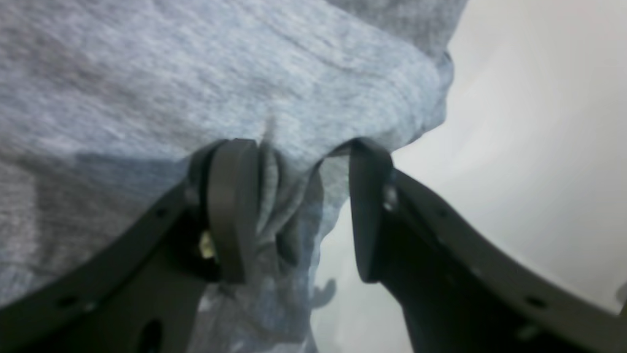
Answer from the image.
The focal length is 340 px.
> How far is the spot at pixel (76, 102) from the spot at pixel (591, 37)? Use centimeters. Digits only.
31.2
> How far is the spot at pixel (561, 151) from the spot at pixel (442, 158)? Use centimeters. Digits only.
11.5
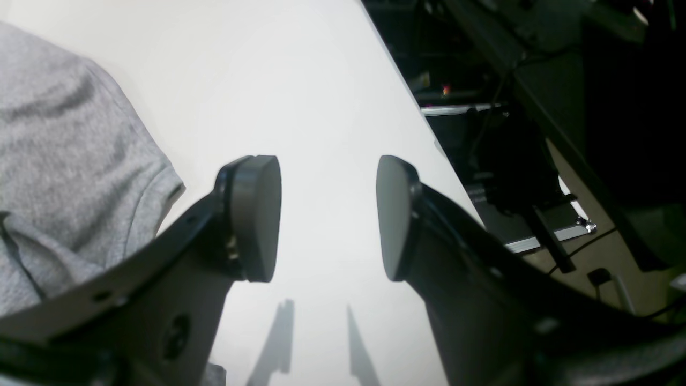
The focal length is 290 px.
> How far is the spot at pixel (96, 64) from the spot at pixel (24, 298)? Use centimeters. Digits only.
22.1
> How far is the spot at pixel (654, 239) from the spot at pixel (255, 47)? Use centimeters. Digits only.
44.1
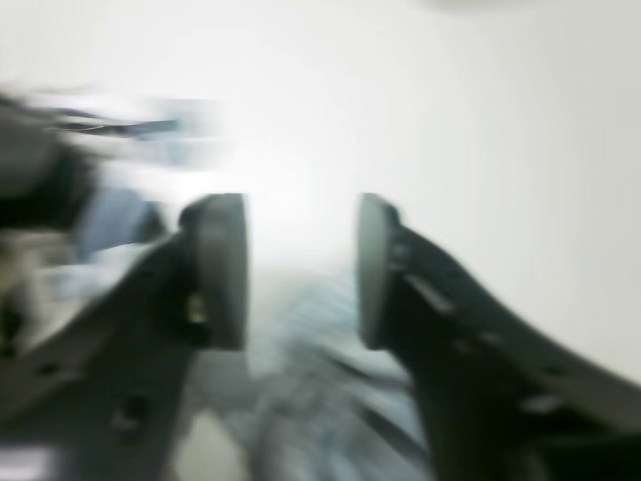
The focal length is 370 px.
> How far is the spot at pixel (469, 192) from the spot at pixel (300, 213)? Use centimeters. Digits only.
14.9
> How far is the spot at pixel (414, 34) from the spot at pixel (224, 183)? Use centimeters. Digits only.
23.5
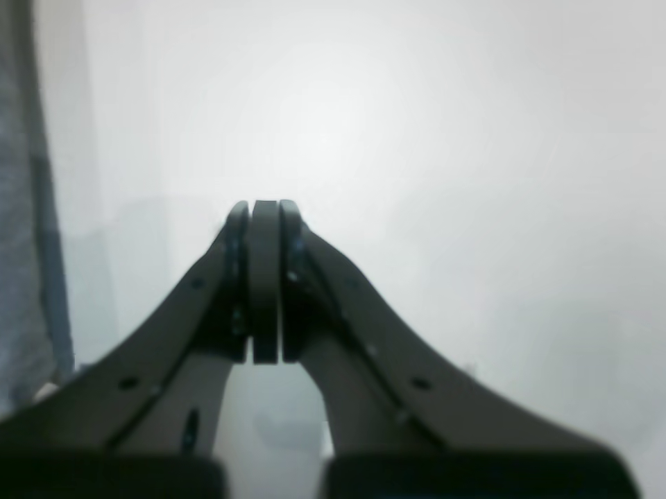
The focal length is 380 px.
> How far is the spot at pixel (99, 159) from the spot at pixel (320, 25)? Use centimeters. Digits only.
9.9
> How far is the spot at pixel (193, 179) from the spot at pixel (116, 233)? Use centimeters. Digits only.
4.0
